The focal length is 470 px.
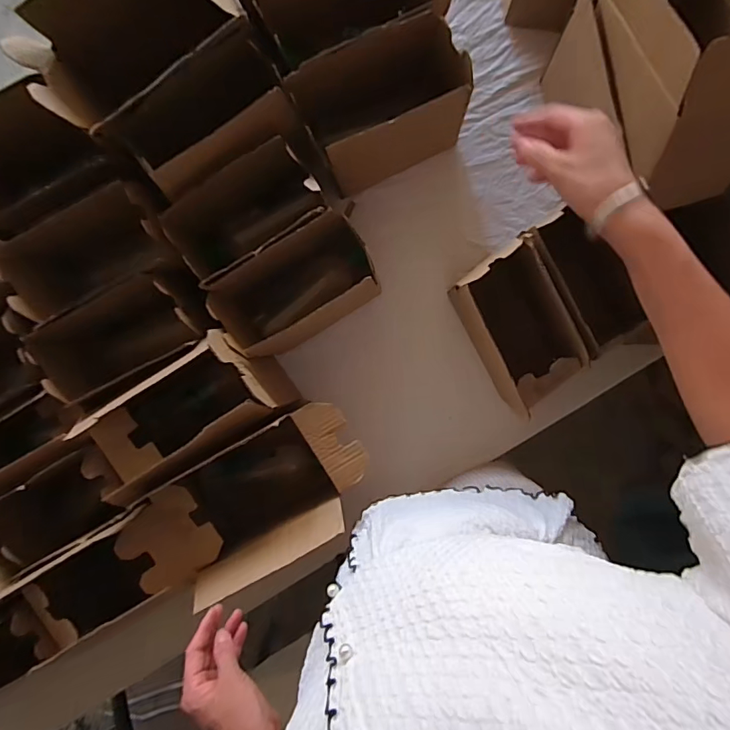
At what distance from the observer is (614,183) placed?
1.276ft

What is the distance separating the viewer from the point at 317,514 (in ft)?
2.008

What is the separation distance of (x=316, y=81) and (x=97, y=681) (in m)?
1.377

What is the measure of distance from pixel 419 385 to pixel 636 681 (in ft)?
1.844

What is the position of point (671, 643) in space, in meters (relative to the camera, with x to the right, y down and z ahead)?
(0.134, 0.122, 0.190)

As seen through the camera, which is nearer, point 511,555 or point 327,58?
point 511,555

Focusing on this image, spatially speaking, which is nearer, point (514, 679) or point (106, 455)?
point (514, 679)

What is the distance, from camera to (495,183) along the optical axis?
75.0cm

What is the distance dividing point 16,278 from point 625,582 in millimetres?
735

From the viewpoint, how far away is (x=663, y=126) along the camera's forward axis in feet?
1.479

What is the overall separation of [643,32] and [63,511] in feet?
3.259

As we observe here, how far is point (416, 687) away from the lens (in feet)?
0.807

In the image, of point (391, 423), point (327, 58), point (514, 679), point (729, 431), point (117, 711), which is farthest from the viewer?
point (117, 711)

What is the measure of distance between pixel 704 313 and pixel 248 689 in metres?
0.555

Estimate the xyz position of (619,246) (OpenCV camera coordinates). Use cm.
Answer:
(22.1, -10.1, 40.1)

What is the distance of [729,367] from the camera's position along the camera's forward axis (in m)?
0.358

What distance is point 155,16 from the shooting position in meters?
0.607

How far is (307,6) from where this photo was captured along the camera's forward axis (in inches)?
24.72

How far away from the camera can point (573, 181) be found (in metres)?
0.403

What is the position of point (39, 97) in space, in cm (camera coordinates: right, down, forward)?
(-36.3, -29.8, 57.1)

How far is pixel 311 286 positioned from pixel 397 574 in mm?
487

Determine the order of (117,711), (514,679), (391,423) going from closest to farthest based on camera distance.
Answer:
1. (514,679)
2. (391,423)
3. (117,711)
